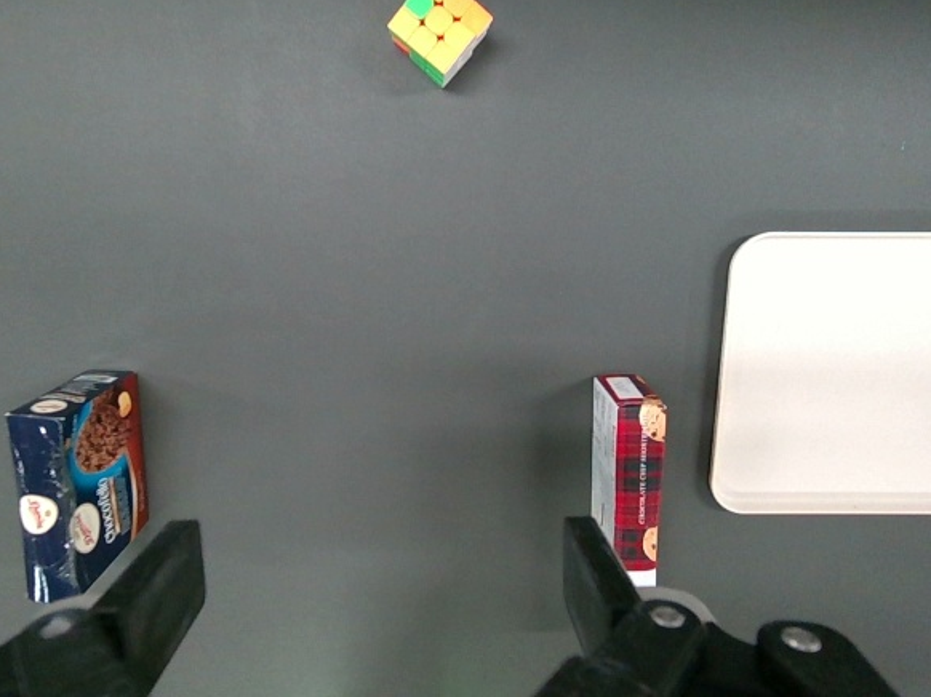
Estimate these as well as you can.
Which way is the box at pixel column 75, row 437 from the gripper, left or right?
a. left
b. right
a.
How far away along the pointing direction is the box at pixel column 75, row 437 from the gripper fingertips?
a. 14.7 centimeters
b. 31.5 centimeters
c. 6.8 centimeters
b.
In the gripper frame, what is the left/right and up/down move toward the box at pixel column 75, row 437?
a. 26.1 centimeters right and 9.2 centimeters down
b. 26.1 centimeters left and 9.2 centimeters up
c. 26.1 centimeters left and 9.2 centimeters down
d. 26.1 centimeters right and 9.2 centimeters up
c.
